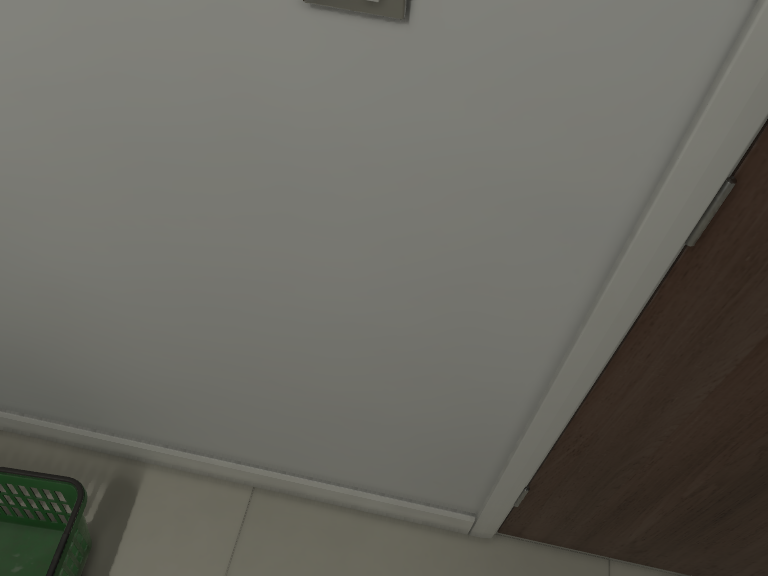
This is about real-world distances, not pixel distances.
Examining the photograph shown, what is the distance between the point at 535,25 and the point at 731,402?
0.626 meters

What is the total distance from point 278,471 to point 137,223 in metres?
0.764

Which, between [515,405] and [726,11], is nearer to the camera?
[726,11]

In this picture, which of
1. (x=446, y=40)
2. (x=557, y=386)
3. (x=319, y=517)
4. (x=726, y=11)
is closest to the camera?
(x=726, y=11)

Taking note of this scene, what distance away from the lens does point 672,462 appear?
1.085 m

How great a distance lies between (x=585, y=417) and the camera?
102.8 cm

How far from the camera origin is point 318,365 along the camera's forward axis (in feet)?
3.482

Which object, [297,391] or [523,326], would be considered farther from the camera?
[297,391]

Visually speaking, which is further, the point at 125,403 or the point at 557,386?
the point at 125,403

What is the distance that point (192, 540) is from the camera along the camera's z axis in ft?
4.780

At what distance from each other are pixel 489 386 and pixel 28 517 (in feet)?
3.423

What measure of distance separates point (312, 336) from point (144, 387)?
0.443m

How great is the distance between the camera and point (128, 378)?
4.071ft

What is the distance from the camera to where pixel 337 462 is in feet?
4.459

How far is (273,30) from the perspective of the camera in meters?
0.600

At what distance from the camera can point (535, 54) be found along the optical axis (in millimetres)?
568

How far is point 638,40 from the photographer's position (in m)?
0.540

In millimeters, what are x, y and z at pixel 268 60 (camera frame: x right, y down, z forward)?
(-106, -209, 626)

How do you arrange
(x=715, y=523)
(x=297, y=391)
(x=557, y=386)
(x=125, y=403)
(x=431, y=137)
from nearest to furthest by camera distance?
(x=431, y=137) → (x=557, y=386) → (x=297, y=391) → (x=715, y=523) → (x=125, y=403)

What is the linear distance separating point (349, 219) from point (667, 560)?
111.8 centimetres

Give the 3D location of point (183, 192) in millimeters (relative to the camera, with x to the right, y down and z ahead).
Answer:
(-235, -112, 798)

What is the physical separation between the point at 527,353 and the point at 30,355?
903mm

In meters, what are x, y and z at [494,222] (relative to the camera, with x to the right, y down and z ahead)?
(0.119, -0.071, 0.734)
